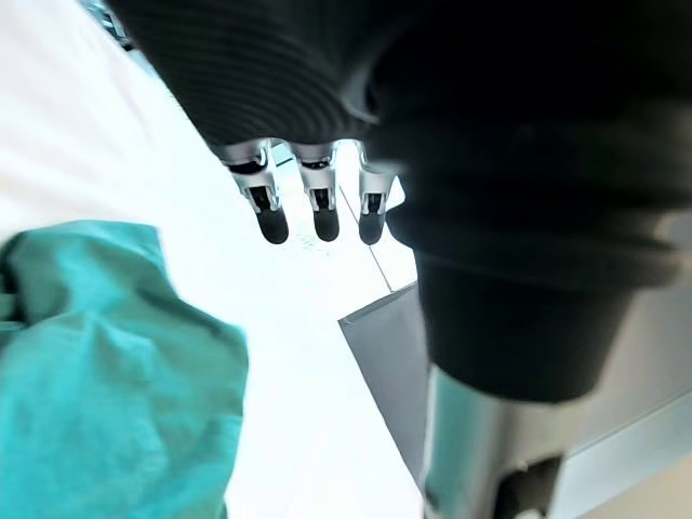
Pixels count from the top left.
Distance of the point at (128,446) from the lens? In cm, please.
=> 14.8 cm.
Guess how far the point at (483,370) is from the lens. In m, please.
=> 0.066 m.
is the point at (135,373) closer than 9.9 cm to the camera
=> No.
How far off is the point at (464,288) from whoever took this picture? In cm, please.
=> 6.2 cm.
